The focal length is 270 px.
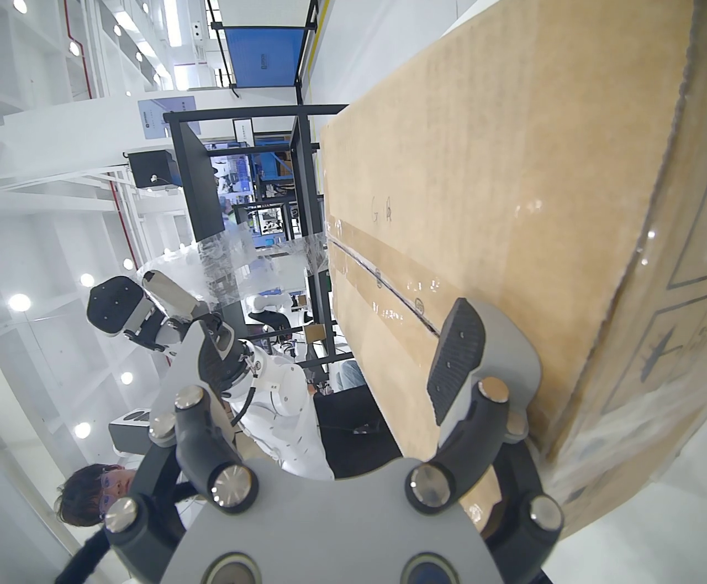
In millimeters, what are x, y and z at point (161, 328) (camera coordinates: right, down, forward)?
(-200, 38, 294)

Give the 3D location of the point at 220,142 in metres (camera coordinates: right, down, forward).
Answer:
(-1.774, -2.240, 3.795)

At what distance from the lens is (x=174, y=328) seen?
0.942 feet

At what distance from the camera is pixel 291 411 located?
0.405m

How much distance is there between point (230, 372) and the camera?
331 millimetres

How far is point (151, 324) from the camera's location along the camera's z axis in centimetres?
29.1

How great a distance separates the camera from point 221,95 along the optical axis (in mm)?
4037

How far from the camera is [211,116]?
0.696 meters

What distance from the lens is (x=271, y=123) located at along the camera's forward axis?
12.796 ft

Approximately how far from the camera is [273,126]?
391.5cm

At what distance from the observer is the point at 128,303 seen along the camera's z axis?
10.83 inches
